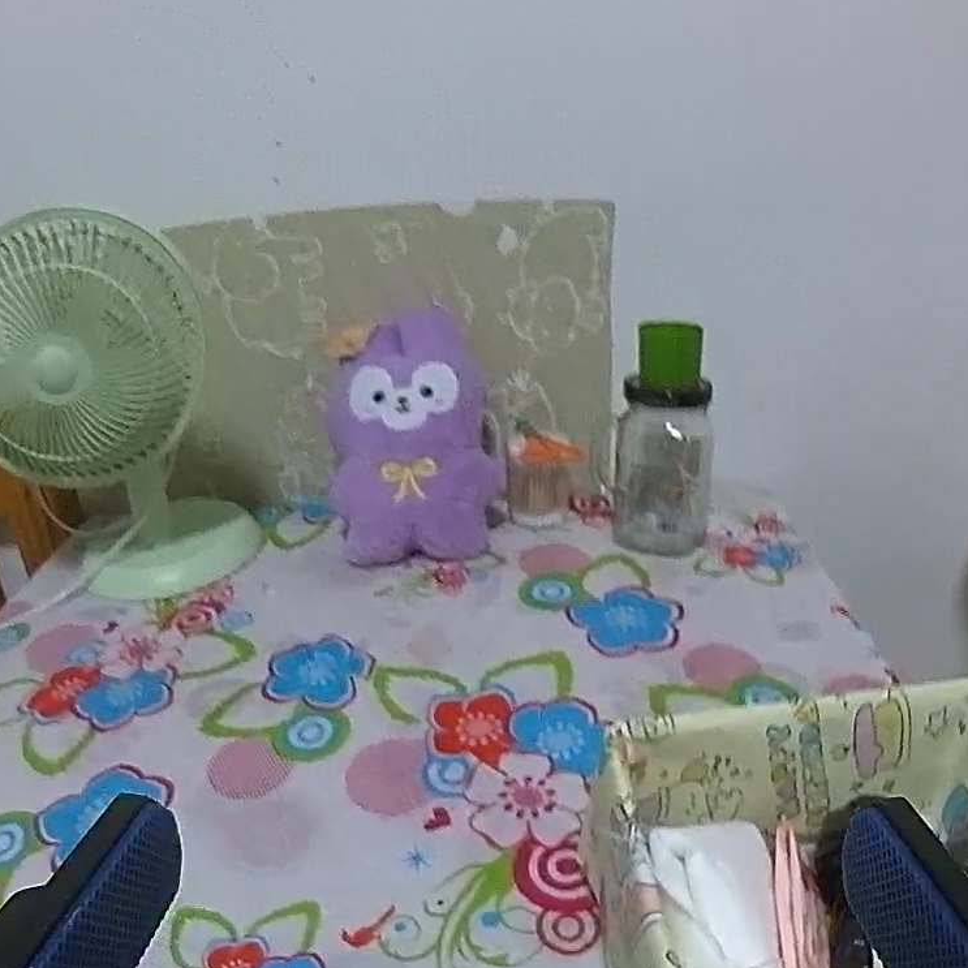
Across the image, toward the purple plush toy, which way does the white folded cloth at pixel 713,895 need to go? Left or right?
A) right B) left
B)
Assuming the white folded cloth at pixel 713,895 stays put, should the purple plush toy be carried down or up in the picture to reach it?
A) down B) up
A)
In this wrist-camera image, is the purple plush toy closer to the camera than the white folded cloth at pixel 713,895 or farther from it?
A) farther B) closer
A)
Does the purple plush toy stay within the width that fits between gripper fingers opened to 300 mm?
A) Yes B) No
A)
